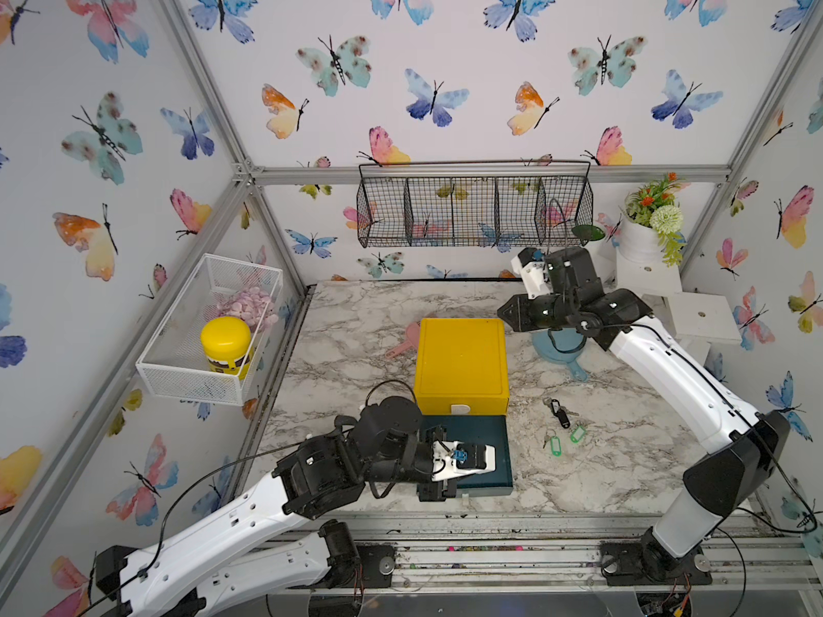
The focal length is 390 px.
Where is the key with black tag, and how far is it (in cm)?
(562, 414), 95.9 cm
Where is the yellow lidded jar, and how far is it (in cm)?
(227, 342), 64.2 cm
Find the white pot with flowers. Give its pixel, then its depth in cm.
(651, 230), 86.7 cm
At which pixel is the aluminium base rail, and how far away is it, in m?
(436, 553), 0.783 m
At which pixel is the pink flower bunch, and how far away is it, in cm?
(253, 305), 70.4 cm
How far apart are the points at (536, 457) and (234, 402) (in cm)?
63.1
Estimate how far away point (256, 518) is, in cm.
43.0
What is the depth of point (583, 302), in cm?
58.0
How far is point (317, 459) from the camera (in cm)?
46.0
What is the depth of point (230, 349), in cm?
64.6
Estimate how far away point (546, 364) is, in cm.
104.6
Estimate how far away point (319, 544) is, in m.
0.636
